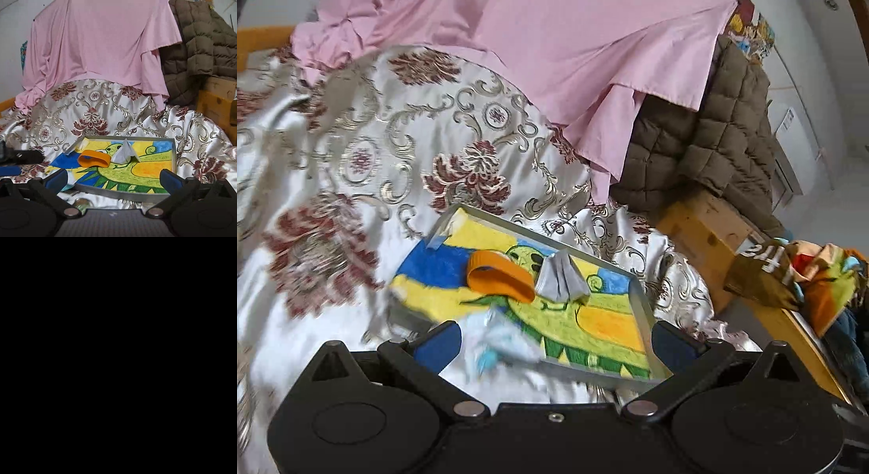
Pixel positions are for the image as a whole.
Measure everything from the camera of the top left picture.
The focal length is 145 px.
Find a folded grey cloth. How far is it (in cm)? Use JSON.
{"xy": [126, 153], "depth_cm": 42.2}
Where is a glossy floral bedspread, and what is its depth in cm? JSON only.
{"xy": [93, 109], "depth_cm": 64.2}
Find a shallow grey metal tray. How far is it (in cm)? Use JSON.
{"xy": [127, 194], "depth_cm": 28.5}
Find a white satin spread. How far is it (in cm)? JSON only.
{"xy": [65, 117], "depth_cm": 62.4}
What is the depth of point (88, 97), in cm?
67.8
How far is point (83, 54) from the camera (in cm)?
90.9
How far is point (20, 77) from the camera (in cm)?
109.1
